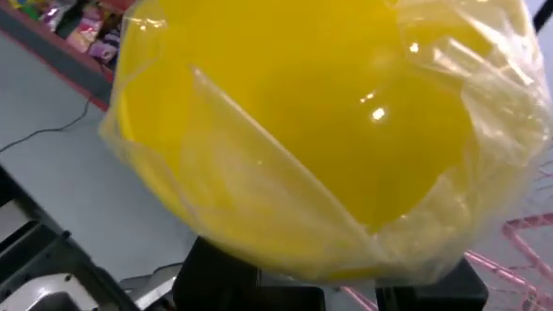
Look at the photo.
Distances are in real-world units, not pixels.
Distance (pixel (135, 222), pixel (54, 24)):
0.8 metres.
pixel (42, 190) z-depth:
1.4 metres.
distance pixel (94, 100) to pixel (169, 222):
0.7 metres.
